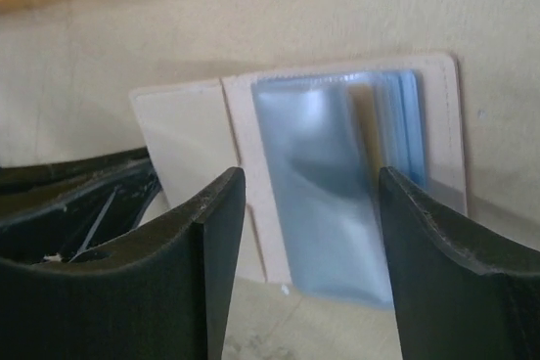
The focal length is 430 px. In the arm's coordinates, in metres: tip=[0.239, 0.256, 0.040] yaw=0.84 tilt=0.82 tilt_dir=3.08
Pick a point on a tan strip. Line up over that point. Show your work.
Tan strip: pixel (365, 111)
Spot straight below the gripper: (334, 162)
Offset right in the picture ≈ 0.010 m
Offset up in the picture ≈ 0.019 m
Picture right, in the arm's axes = (cos(yaw), sin(yaw)) = (cos(0.84), sin(0.84)) = (0.667, 0.745)
Picture up, in the arm's axes = (-sin(yaw), cos(yaw)) = (-0.745, 0.667)
Move = offset right × picture right + offset up × picture up = 0.010 × (0.667, 0.745) + 0.019 × (-0.745, 0.667) = (-0.007, 0.020) m
New position = tip + move = (0.239, 0.256) + (-0.007, 0.020) = (0.232, 0.276) m
Length of the move = √((-0.007)² + 0.020²) = 0.021 m
Lined up to begin with (within 0.02 m)? 0.021 ≥ 0.02, so no
